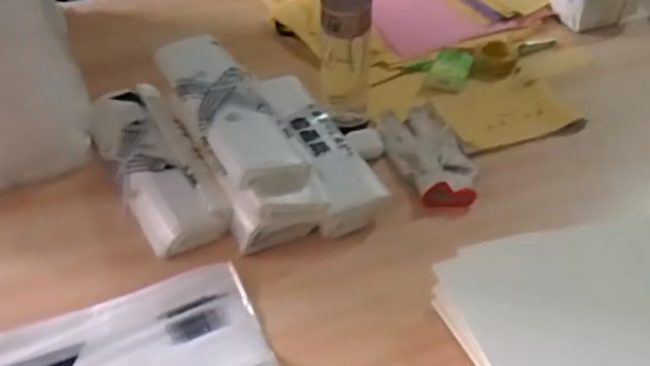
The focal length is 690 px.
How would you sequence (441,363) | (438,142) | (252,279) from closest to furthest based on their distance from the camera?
(441,363), (252,279), (438,142)

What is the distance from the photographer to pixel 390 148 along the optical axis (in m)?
0.905

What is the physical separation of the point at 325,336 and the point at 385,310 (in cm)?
7.2

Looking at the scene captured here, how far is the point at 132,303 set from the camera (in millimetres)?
742

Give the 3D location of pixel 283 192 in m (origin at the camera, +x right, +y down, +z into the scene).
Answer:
(-0.045, 0.010, 0.763)

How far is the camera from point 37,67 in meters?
0.819

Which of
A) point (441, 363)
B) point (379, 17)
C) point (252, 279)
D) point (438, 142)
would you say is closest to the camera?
point (441, 363)

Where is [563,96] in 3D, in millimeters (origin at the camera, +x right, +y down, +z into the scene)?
(346, -125, 989)

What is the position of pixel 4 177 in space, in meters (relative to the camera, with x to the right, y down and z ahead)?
(-0.404, -0.006, 0.876)

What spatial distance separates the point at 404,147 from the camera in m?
0.900

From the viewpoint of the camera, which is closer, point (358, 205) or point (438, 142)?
point (358, 205)

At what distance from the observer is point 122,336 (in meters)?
0.707

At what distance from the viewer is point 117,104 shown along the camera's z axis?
3.125ft

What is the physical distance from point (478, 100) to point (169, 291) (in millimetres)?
516

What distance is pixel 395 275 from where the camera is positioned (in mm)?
763

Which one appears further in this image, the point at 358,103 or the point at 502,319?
the point at 358,103

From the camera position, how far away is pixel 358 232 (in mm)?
815

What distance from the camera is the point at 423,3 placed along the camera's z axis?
1158 mm

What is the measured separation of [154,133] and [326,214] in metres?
0.271

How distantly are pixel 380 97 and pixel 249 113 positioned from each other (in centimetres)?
25.9

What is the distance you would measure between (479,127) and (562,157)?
0.118 meters

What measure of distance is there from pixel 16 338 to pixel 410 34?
0.741 metres

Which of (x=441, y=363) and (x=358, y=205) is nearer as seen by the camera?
(x=441, y=363)
